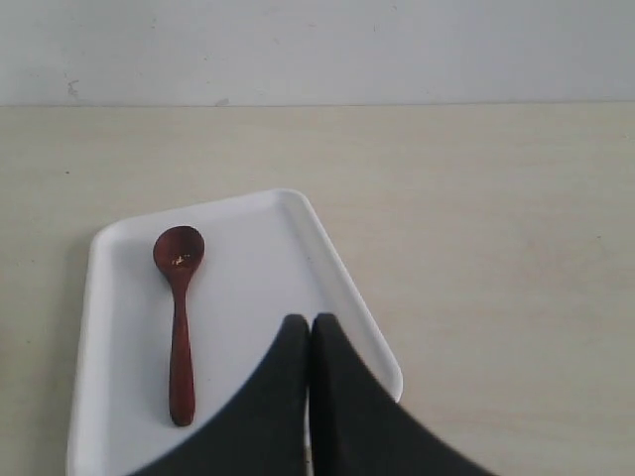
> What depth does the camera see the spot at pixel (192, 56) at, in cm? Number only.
64.4
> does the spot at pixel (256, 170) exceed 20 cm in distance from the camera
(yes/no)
Yes
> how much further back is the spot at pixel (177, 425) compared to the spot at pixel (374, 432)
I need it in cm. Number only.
22.4
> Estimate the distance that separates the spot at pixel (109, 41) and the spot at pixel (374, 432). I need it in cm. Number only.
69.3
